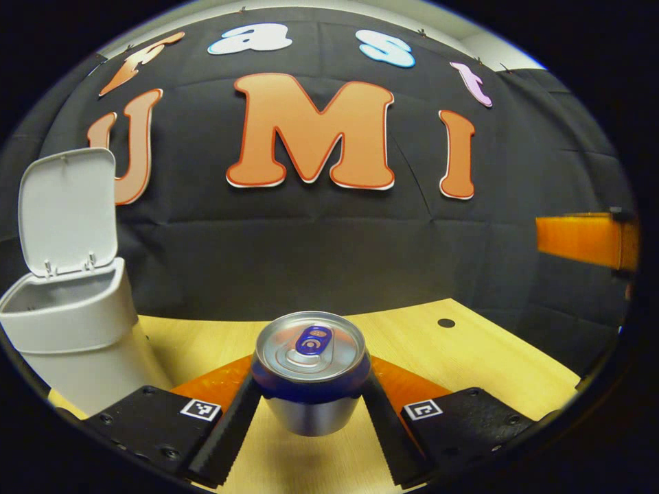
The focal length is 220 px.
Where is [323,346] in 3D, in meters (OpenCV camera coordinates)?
(-0.002, 0.054, 0.096)

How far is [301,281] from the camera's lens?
545 millimetres

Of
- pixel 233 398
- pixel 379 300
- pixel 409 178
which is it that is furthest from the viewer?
pixel 379 300

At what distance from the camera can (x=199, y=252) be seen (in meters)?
0.45

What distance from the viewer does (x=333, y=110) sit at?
406 millimetres

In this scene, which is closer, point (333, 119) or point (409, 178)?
point (333, 119)

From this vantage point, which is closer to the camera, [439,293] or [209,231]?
[209,231]

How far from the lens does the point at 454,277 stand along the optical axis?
67.0 cm

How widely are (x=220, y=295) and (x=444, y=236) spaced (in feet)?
2.16

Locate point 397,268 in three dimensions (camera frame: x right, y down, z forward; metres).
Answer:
(0.194, 0.068, 0.599)

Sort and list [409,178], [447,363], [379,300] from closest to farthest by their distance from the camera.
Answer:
1. [447,363]
2. [409,178]
3. [379,300]

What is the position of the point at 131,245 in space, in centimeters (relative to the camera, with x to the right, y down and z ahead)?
(-50.5, -0.9, 39.6)

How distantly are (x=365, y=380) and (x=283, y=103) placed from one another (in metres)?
0.53

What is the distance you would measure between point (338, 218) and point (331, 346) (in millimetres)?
427

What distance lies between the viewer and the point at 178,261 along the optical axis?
1.465ft

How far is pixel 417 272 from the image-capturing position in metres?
0.62

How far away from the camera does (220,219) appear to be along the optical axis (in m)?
0.44

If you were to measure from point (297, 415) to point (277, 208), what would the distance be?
436mm

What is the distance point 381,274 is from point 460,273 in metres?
0.33

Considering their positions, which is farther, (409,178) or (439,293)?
(439,293)

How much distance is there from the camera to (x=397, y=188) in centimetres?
51.2

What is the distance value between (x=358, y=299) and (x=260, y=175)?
0.45 m
